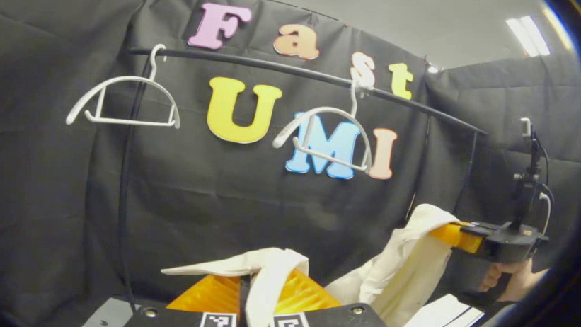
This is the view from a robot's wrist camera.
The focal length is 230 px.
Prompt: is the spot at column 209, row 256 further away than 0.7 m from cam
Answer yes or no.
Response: yes

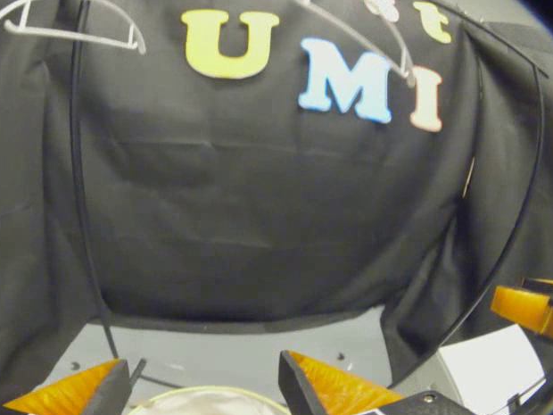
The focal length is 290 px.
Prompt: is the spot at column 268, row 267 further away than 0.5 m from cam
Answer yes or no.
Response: yes

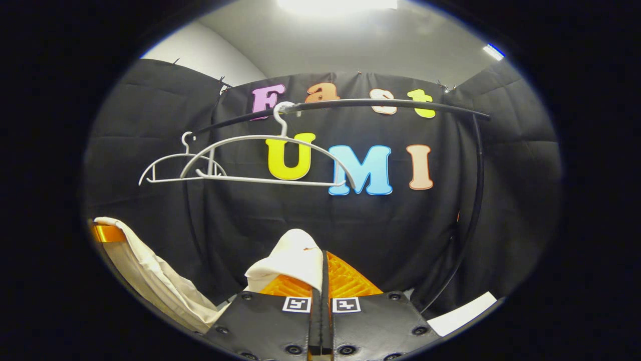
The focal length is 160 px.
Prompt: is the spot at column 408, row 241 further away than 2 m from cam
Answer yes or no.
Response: no

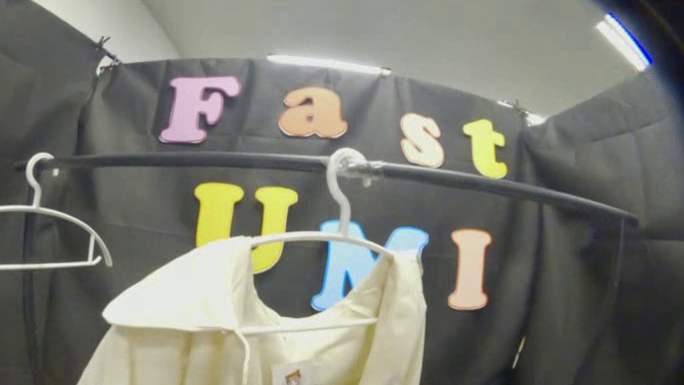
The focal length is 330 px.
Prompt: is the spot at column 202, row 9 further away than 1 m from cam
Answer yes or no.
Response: yes

